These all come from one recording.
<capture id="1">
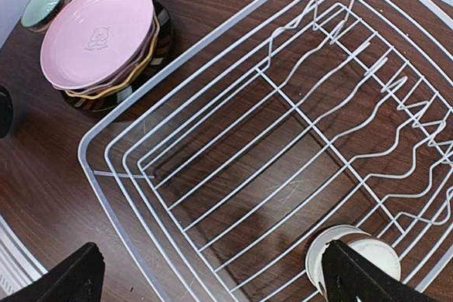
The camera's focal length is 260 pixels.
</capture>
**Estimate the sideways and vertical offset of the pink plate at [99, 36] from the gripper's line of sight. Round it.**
17 centimetres to the left and 6 centimetres up

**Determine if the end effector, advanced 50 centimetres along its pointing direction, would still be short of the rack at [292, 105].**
No

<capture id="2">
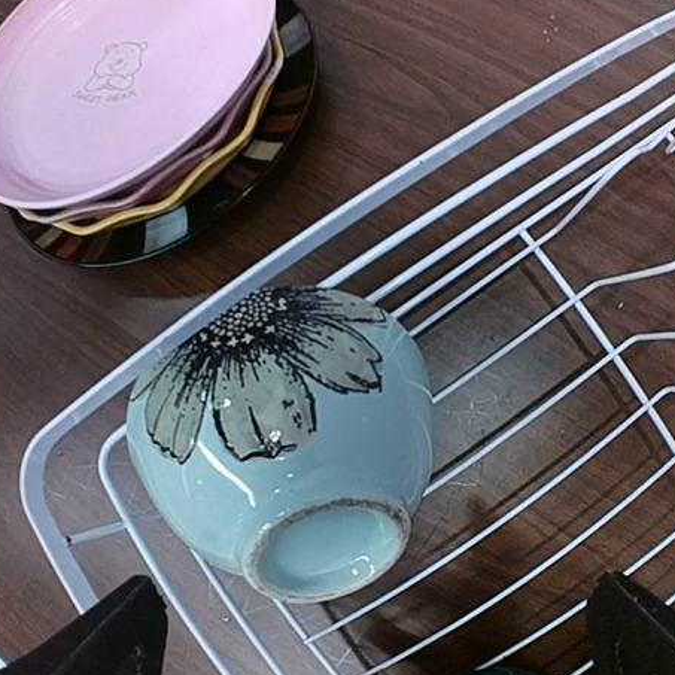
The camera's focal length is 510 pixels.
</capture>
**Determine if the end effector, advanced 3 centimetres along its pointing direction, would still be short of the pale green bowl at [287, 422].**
Yes

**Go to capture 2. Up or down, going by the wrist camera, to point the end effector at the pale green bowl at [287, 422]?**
Up

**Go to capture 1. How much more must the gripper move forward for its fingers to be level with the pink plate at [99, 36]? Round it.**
Roughly 33 centimetres

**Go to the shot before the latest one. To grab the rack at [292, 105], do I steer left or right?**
Right

